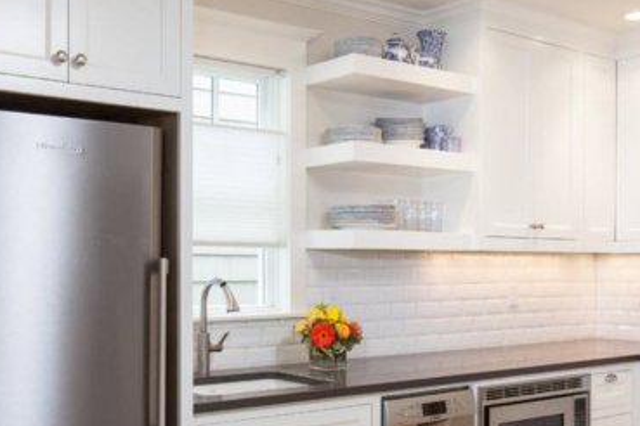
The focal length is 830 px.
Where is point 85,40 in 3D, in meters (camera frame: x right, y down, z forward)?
(-0.67, -0.49, 2.36)

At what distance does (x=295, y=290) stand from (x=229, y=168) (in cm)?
61

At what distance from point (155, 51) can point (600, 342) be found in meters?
3.28

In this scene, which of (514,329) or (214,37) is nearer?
(214,37)

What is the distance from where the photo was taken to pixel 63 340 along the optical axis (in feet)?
7.23

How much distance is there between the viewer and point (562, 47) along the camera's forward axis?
14.5 feet

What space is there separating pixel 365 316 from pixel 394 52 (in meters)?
1.20

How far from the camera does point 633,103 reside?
15.2 ft

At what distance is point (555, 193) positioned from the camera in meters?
4.33

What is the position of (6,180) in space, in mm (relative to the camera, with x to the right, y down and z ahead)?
(-827, -85, 2136)

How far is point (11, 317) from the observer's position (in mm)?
2109

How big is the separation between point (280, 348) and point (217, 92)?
3.69 feet

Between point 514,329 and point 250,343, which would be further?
point 514,329

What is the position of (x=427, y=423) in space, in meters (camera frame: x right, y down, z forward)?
(0.41, 0.81, 3.15)

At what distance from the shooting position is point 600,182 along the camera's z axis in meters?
4.58

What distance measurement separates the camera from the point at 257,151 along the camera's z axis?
3581 mm

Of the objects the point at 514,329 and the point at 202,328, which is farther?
the point at 514,329

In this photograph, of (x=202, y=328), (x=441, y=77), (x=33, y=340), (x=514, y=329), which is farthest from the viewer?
(x=514, y=329)

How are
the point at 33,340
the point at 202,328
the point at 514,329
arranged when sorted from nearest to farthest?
1. the point at 33,340
2. the point at 202,328
3. the point at 514,329

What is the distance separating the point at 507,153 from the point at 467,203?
34 cm

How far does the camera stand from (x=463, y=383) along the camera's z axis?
3.32m

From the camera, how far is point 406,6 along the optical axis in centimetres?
414

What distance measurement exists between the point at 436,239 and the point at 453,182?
0.40 m
